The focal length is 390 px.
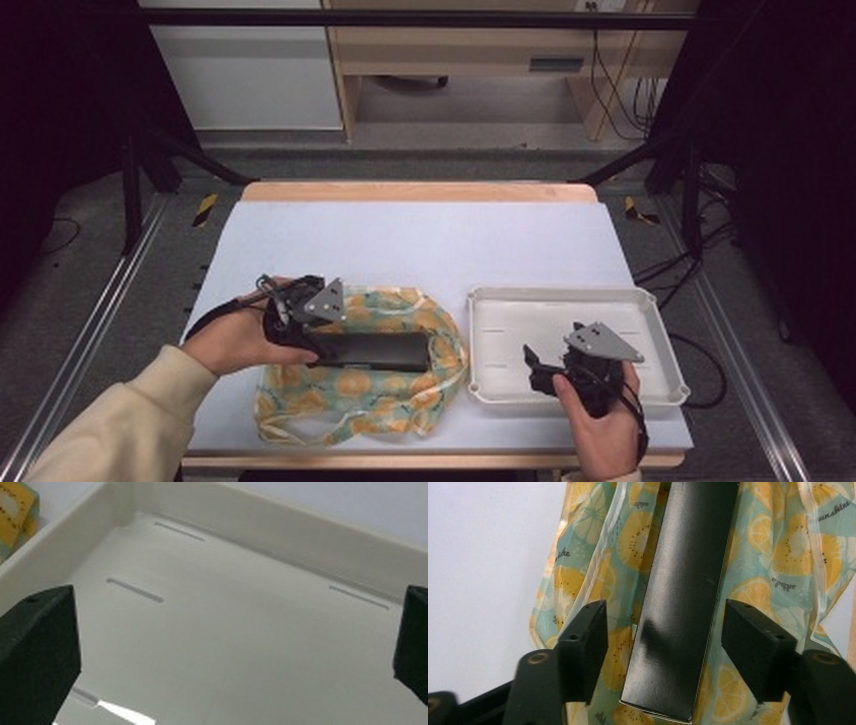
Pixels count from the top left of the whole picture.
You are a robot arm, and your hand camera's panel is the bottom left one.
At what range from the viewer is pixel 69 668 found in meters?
0.091

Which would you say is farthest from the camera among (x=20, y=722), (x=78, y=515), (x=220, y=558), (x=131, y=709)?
(x=220, y=558)

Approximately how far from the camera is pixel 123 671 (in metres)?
0.182

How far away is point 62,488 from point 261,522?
0.140 metres

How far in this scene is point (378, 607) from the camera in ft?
0.724

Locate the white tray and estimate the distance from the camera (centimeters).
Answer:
[255, 533], 22.8 centimeters

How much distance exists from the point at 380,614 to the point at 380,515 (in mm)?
95

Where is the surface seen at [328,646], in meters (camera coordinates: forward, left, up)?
(0.202, -0.058, -0.022)

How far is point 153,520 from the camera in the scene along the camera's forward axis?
245mm

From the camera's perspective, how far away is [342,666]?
19.6 centimetres

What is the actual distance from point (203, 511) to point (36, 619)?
16.8 centimetres

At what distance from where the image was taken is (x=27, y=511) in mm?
214

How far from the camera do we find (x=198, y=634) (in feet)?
0.651

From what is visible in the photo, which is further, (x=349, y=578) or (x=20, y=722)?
(x=349, y=578)

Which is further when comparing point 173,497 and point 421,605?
point 173,497

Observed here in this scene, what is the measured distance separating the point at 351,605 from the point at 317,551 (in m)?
0.035

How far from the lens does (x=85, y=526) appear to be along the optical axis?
21.0cm

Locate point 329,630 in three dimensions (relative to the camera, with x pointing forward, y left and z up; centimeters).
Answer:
(20.8, -6.1, -1.4)
